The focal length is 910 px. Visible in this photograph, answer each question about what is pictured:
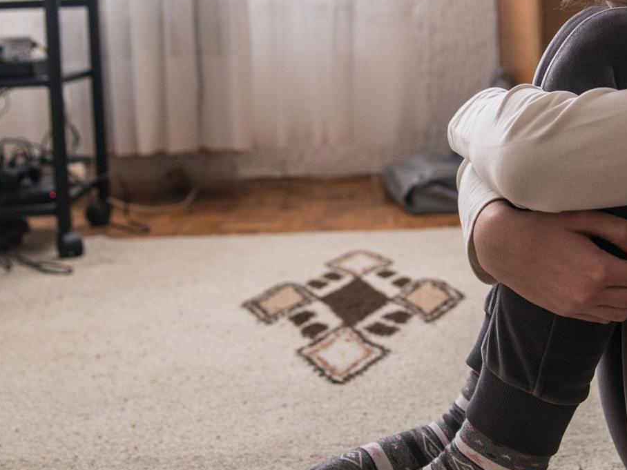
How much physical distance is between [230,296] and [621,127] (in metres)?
1.20

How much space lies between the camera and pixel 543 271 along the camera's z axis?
2.26 feet

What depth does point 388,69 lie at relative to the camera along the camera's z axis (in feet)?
8.84

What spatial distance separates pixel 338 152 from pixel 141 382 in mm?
1655

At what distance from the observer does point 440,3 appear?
9.00 feet

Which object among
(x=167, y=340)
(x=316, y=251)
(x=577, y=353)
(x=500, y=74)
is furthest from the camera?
(x=500, y=74)

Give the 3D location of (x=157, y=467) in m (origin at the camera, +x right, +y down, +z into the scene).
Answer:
(-0.18, 0.26, 1.10)

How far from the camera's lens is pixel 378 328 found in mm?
1525

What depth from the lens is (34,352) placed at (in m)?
1.52

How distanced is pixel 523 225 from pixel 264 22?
2.09m

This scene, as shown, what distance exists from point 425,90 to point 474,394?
2.11 metres

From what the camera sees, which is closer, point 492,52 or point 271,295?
point 271,295

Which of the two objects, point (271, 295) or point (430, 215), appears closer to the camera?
point (271, 295)

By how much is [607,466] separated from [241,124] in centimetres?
185

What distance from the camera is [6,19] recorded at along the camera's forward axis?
275 centimetres

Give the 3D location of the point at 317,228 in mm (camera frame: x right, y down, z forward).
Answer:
(12, -17, 2273)

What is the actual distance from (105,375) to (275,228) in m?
0.95

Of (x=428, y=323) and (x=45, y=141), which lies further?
(x=45, y=141)

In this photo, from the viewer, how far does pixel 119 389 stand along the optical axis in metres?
1.35

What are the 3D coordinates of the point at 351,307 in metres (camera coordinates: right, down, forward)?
(0.07, 0.13, 1.64)

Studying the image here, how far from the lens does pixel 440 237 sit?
82.4 inches

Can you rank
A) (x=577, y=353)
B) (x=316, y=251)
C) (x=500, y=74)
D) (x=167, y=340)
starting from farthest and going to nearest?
(x=500, y=74)
(x=316, y=251)
(x=167, y=340)
(x=577, y=353)

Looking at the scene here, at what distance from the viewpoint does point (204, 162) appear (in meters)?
2.92
